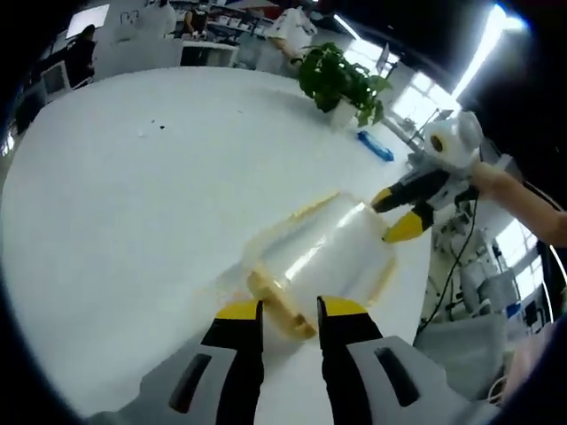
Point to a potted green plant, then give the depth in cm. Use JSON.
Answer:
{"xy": [341, 80], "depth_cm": 46.0}

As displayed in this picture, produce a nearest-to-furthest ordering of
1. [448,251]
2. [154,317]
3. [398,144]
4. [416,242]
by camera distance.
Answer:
[154,317] < [416,242] < [398,144] < [448,251]

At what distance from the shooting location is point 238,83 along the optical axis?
581mm

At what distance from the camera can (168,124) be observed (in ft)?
0.921

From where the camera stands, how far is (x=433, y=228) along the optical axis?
2.451m

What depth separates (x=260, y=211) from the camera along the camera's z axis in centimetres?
25.0

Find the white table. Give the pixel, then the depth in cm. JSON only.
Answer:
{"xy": [133, 204], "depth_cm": 17.0}

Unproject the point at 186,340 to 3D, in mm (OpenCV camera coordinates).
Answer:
(-92, 114, 121)

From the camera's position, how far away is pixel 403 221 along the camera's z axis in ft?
0.601

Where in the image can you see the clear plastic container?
[323,252]

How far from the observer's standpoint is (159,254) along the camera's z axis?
0.515ft

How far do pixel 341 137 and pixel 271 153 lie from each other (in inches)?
14.14

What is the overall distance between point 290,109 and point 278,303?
2.009ft

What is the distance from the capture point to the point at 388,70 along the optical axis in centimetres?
149.8

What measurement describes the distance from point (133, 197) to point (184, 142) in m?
0.137

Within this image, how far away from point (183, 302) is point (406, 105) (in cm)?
537.9

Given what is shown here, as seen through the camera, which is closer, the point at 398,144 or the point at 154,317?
the point at 154,317

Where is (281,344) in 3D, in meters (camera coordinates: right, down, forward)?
(-0.008, 0.132, 0.155)

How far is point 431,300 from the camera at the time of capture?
1431mm

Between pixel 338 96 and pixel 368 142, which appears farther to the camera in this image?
pixel 368 142
